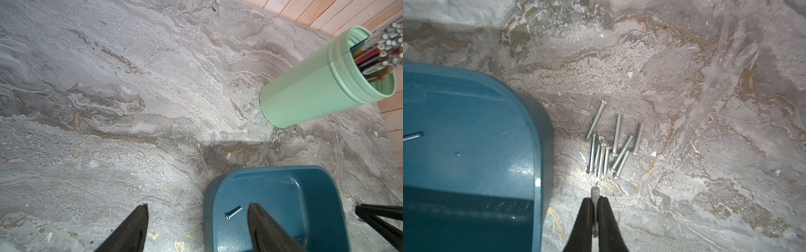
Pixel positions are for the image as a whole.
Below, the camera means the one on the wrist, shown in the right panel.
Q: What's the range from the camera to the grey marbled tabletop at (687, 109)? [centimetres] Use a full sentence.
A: As far as I can tell, the grey marbled tabletop at (687, 109) is 15.3 cm from the camera.
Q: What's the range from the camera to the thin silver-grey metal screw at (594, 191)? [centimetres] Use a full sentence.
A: As far as I can tell, the thin silver-grey metal screw at (594, 191) is 9.7 cm from the camera.
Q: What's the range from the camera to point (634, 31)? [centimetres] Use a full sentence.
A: As far as I can tell, point (634, 31) is 14.2 cm from the camera.
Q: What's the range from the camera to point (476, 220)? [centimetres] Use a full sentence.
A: As far as I can tell, point (476, 220) is 16.7 cm from the camera.
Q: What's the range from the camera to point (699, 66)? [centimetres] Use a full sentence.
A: As far as I can tell, point (699, 66) is 14.6 cm from the camera.
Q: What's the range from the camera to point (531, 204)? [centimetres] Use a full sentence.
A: As far as I can tell, point (531, 204) is 16.9 cm from the camera.
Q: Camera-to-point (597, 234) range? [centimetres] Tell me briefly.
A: Point (597, 234) lies at roughly 8.5 cm from the camera.
